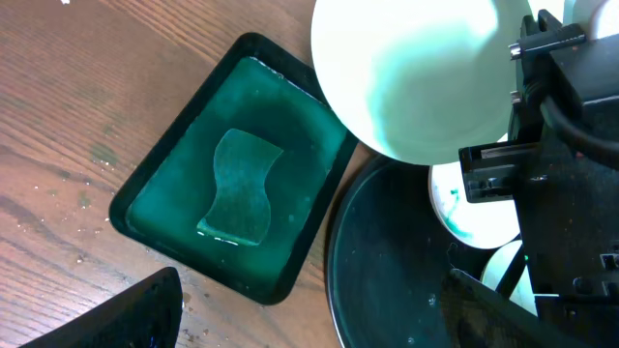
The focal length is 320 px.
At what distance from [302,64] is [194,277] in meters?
0.27

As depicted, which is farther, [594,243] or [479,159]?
[479,159]

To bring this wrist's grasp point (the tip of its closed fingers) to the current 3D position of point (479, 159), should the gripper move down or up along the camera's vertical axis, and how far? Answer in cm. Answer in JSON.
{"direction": "up", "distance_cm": 4.1}

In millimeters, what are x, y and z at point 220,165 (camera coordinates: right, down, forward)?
(-100, -10, 344)

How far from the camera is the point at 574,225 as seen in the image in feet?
0.42

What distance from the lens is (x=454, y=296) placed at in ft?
0.29

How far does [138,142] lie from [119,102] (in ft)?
0.16

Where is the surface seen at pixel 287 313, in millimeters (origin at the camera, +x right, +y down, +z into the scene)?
(-26, 152, 343)

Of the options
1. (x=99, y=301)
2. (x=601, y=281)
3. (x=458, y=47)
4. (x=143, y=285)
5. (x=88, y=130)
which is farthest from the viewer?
(x=88, y=130)

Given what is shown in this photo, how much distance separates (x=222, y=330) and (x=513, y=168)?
0.30 metres

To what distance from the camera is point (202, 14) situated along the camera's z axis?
398 mm

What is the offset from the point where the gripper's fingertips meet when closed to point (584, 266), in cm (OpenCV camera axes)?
(10.9, 0.3, 2.8)

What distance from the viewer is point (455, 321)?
87mm

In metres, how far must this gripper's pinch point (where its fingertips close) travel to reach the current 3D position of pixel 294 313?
0.28

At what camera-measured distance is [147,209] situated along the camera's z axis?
317mm

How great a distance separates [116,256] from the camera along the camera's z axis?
0.30 meters

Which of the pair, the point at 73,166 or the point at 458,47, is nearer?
the point at 458,47

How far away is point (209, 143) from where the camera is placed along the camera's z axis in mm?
358

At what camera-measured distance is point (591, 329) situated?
0.395 feet

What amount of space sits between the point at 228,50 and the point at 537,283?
35.9 cm

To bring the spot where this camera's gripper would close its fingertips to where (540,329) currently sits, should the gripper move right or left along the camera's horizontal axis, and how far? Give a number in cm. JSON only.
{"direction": "right", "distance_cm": 4.6}

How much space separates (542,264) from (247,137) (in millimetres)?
292

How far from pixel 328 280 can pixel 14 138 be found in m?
0.34

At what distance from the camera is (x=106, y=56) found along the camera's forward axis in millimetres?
342

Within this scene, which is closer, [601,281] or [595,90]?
[595,90]

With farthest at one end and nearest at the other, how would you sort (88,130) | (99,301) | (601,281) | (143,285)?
(88,130) > (99,301) > (601,281) > (143,285)

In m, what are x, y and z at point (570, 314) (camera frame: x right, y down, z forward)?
(0.106, 0.057, 0.127)
